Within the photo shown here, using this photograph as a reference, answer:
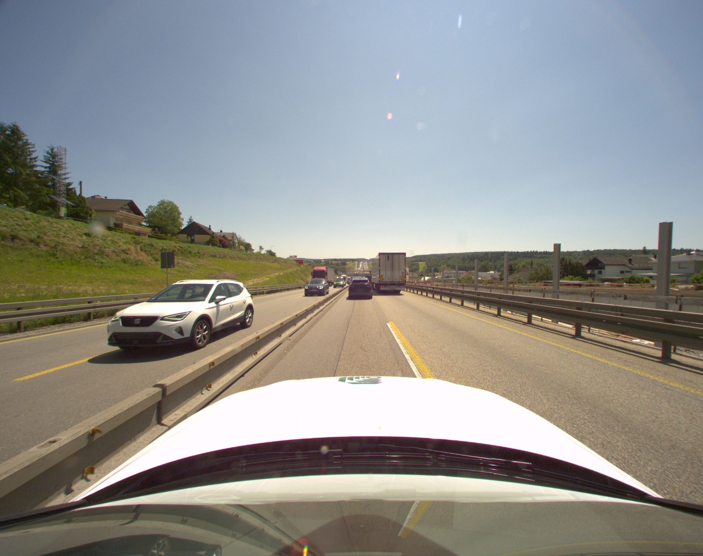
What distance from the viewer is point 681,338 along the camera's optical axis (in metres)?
4.49

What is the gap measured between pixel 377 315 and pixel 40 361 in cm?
891

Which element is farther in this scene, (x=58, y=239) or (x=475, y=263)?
(x=58, y=239)

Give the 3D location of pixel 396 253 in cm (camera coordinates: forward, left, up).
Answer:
(2496, -379, 212)

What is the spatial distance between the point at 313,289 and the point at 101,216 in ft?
211

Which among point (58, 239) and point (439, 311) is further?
point (58, 239)

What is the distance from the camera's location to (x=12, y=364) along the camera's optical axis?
490 cm

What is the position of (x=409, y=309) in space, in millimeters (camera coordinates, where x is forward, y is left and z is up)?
(12983, -2645, -1585)

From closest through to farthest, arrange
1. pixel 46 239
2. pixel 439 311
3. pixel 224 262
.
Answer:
1. pixel 439 311
2. pixel 46 239
3. pixel 224 262

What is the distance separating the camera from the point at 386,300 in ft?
59.2

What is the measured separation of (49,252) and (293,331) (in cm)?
3490

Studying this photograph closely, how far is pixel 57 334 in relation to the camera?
7572mm

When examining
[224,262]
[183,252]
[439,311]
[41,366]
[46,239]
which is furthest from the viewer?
[224,262]

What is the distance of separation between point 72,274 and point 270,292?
17208 millimetres

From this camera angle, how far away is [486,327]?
8.02 metres

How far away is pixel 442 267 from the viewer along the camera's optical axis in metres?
34.2

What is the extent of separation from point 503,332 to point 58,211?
57318 millimetres

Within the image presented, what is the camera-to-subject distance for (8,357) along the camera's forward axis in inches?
211

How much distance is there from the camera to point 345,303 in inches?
643

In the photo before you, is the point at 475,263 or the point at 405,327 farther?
the point at 475,263

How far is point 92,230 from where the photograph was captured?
36.0 meters

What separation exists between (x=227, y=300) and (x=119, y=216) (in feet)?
243

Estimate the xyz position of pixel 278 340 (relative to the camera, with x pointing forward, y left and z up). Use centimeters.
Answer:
(596, 178, -144)
